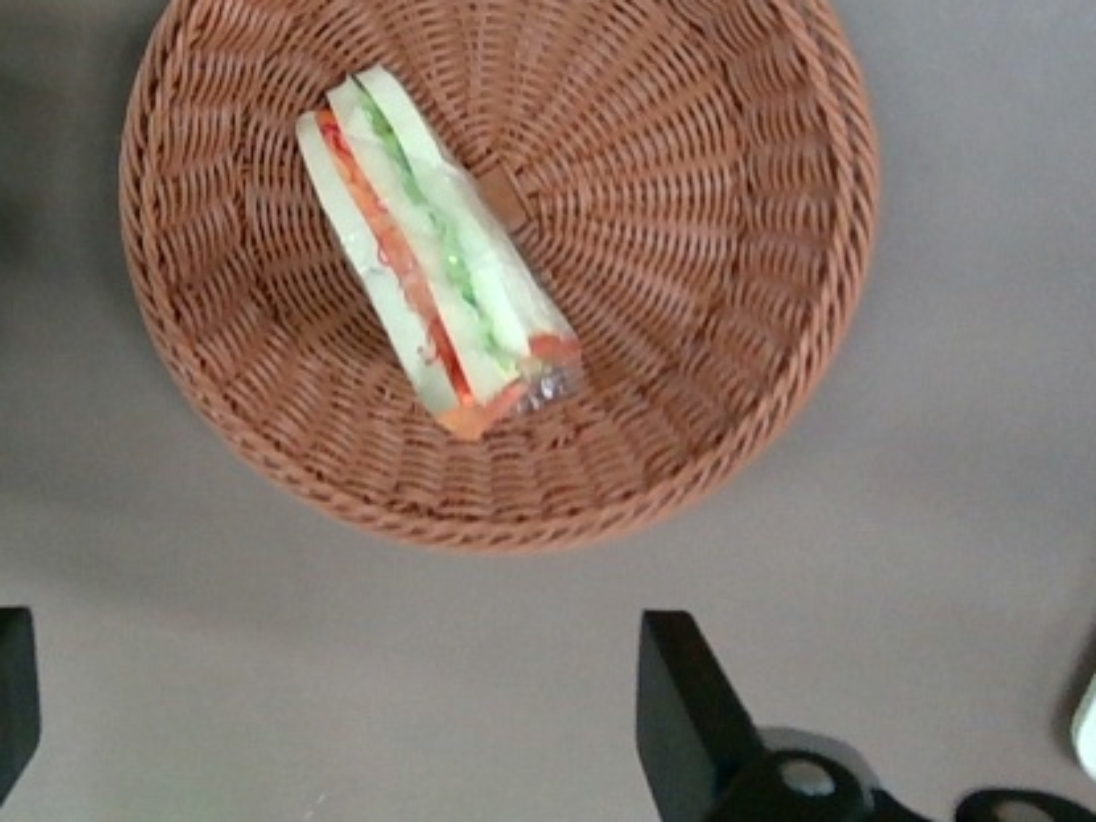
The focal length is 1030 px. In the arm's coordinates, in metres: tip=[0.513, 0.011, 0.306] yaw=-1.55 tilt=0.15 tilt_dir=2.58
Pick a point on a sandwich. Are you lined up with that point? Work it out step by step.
Sandwich: at (442, 286)
Where the gripper would land: (433, 275)
Offset right in the picture ≈ 0.004 m
Offset up in the picture ≈ -0.004 m
Picture right, in the arm's axes = (cos(yaw), sin(yaw)) = (cos(-1.55), sin(-1.55)) = (0.021, -1.000)
Picture up, in the arm's axes = (-sin(yaw), cos(yaw)) = (1.000, 0.021)
Move = offset right × picture right + offset up × picture up = 0.004 × (0.021, -1.000) + (-0.004) × (1.000, 0.021) = (-0.004, -0.004) m
New position = tip + move = (0.513, 0.011) + (-0.004, -0.004) = (0.509, 0.007) m
Length of the move = √((-0.004)² + (-0.004)²) = 0.006 m
Lined up (within 0.02 m)? 0.006 < 0.02, so yes
